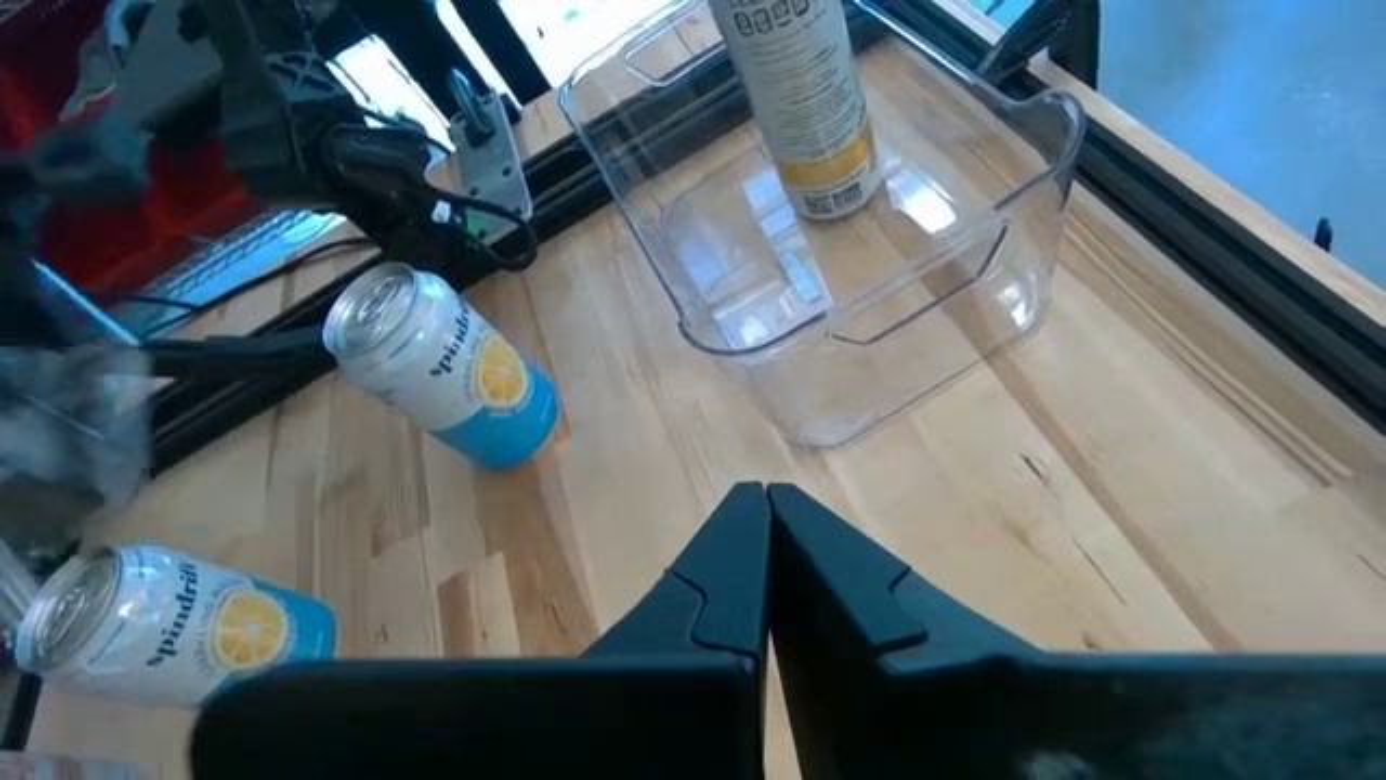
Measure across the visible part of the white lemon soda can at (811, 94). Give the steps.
Physical size ≈ 5.5 cm
Opposite edges: (755, 116), (858, 77)
Size in the image = √((858 − 755)² + (116 − 77)²) = 110 px
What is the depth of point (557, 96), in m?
0.61
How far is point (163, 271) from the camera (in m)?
2.06
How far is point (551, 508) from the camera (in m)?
0.39
